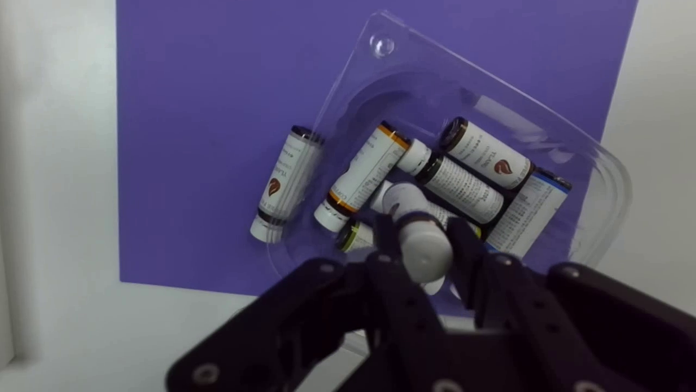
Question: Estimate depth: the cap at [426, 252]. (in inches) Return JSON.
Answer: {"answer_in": 6.1}

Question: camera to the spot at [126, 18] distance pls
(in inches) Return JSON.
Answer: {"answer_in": 9.9}

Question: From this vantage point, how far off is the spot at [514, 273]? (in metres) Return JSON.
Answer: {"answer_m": 0.120}

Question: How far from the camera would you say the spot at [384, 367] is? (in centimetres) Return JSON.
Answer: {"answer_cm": 8.5}

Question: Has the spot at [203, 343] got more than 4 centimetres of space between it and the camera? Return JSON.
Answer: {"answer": true}

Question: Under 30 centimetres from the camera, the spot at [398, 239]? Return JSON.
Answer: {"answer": true}

